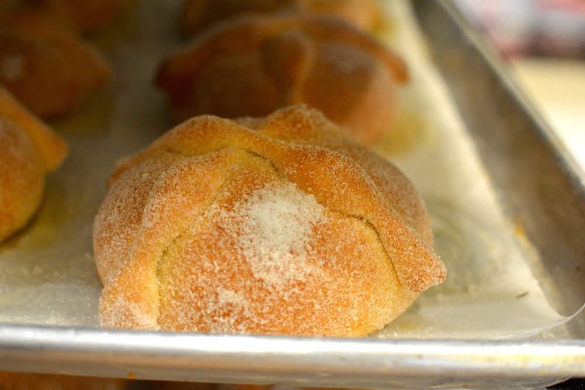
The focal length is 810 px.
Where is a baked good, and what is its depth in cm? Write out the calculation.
Pixel: (260, 231)
Endpoints: (96, 231), (429, 234)
Size in pixels = √((429 - 96)² + (234 - 231)²) = 333 px
Actual size ≈ 11.5 cm
Depth = focal length × actual size / size in pixels = 810 × 11.5 / 333 = 28.0 cm
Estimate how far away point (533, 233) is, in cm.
36.5
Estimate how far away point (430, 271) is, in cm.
27.9
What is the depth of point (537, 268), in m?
0.35
